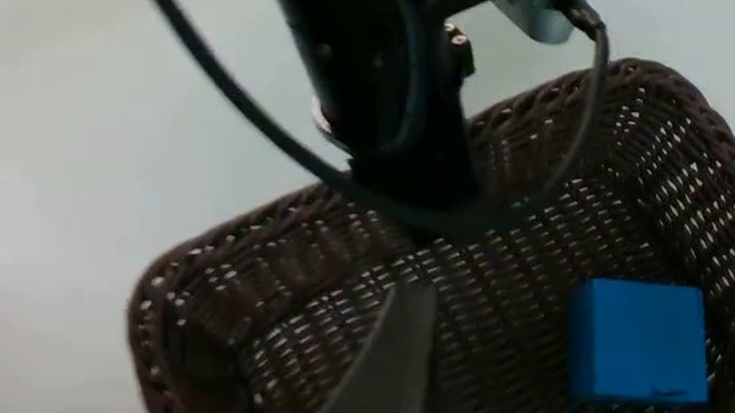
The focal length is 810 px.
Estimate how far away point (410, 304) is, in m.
0.108
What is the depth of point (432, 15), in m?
0.307
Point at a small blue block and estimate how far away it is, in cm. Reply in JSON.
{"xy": [636, 332], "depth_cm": 38.6}
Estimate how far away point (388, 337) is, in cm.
9.8
